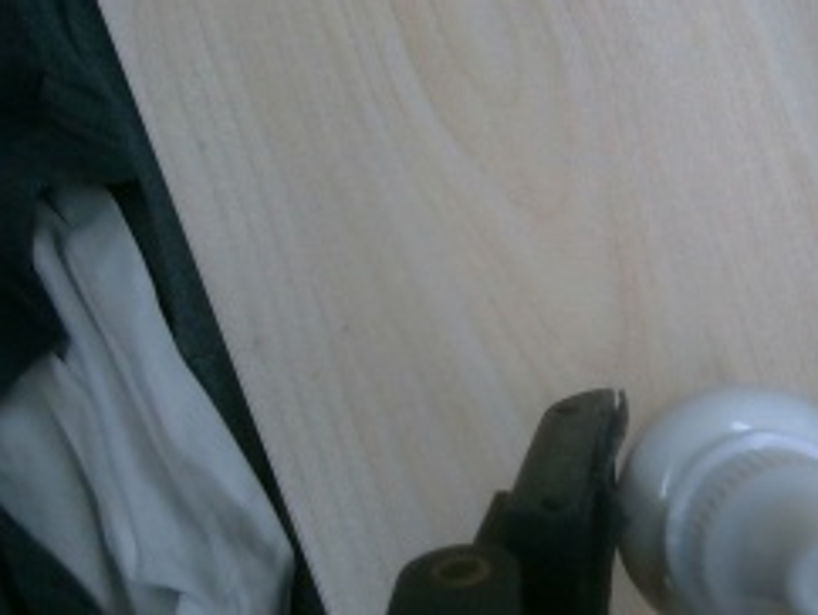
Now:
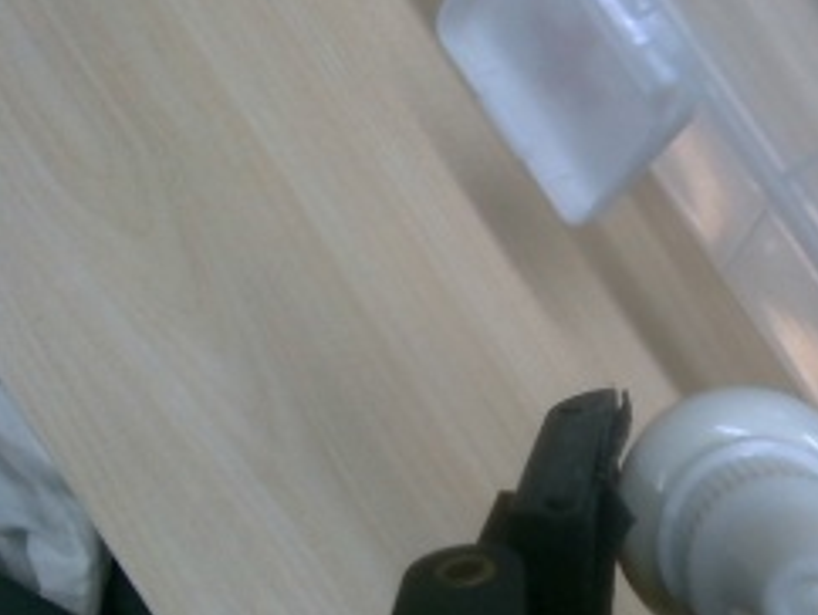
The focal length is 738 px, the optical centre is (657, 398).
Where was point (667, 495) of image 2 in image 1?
moved
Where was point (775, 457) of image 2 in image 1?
moved
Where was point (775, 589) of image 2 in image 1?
moved
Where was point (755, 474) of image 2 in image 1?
moved
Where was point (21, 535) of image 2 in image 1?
[173, 595]
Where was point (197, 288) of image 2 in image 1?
[620, 339]
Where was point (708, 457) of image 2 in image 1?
moved
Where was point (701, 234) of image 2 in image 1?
out of view
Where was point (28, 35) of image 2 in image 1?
out of view
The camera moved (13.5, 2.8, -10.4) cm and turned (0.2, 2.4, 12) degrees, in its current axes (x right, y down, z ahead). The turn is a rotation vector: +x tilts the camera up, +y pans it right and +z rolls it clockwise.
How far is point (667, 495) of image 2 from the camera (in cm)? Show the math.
Same point in image 1: it moved, so can't triangulate
Depth ≈ 8.1 cm
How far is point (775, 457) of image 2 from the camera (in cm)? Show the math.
Same point in image 1: it moved, so can't triangulate
Depth ≈ 8.0 cm
